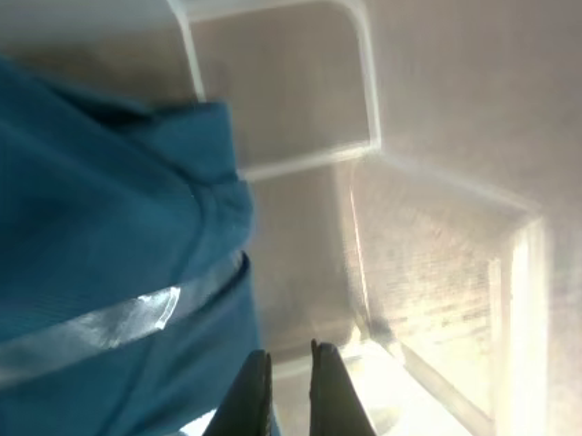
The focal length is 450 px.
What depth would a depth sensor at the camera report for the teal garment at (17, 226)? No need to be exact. Roughly 0.16 m
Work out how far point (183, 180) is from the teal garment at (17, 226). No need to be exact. Roughly 0.06 m
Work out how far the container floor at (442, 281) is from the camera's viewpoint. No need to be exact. Roughly 0.24 m
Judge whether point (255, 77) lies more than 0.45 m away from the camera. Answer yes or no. No
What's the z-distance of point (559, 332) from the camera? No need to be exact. Roughly 0.27 m
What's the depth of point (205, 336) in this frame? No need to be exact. Roughly 0.19 m
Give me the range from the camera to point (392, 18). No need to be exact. Roughly 0.19 m
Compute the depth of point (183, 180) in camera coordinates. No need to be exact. Roughly 0.18 m
